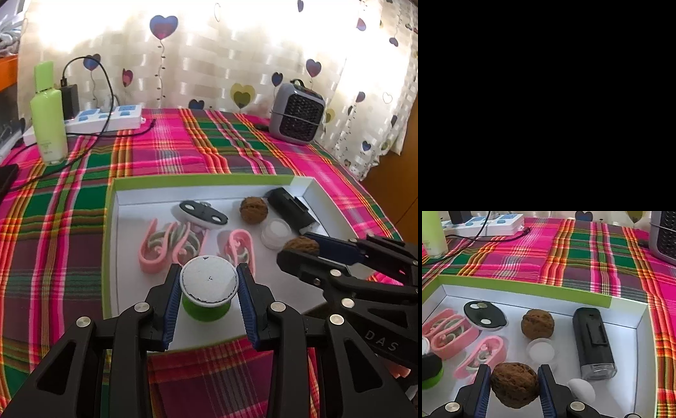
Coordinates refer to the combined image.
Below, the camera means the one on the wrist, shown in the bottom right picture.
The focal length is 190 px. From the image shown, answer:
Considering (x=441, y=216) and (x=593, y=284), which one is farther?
(x=441, y=216)

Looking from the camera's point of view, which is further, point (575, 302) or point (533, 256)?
point (533, 256)

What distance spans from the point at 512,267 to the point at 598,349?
179 mm

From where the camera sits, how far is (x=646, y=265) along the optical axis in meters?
0.279

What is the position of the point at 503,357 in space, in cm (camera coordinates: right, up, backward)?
(-3.8, -3.7, -15.7)

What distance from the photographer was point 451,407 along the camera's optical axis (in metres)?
0.068

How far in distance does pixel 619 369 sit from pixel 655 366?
1.58 inches

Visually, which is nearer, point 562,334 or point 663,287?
point 562,334

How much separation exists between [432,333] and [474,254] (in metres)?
0.185

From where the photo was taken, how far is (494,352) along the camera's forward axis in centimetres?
15.3

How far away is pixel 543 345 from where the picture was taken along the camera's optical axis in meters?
0.151

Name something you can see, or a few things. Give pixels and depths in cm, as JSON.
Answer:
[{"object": "clip", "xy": [501, 353], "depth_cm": 15.4}]

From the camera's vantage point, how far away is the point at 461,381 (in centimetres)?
14.6

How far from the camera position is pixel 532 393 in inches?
4.03

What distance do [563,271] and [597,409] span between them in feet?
0.592

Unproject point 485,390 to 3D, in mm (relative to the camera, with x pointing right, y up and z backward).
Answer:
(-32, -40, -91)

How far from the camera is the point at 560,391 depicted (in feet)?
0.296

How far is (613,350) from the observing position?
16.9cm
